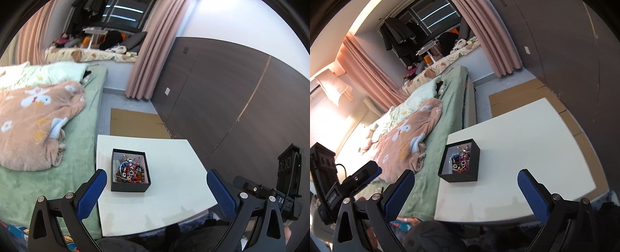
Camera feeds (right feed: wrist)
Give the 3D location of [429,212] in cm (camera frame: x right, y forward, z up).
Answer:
(-11.3, 31.2, -27.0)

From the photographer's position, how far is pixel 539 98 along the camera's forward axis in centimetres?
98.4

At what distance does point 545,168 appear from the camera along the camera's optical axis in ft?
0.778

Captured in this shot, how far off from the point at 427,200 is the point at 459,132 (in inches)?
11.76

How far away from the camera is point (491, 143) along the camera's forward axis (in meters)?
0.389

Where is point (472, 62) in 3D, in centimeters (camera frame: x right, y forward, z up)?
(10.9, 162.0, 91.5)

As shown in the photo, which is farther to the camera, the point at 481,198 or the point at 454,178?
the point at 454,178

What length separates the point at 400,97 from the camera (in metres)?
1.906

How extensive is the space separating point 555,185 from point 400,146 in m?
0.646

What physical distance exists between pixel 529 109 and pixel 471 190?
32.9 centimetres

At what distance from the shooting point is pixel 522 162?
0.285 metres

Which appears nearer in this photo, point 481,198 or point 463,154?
point 481,198

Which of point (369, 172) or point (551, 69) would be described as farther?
point (551, 69)

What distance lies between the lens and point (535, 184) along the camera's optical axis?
75 mm

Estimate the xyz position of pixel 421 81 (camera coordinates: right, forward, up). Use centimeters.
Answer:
(-69.8, 181.5, 71.8)

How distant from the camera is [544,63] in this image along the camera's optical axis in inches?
32.58

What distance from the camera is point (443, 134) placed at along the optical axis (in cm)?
58.4

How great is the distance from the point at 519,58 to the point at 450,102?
1.302 metres

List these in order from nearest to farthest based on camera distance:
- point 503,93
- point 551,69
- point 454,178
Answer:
point 454,178 → point 551,69 → point 503,93

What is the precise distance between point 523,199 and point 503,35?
167.4 cm

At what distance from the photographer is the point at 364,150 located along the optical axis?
122.4 centimetres

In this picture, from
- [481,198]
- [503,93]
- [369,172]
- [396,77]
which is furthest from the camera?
[396,77]

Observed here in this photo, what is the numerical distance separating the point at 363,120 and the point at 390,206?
8.412ft
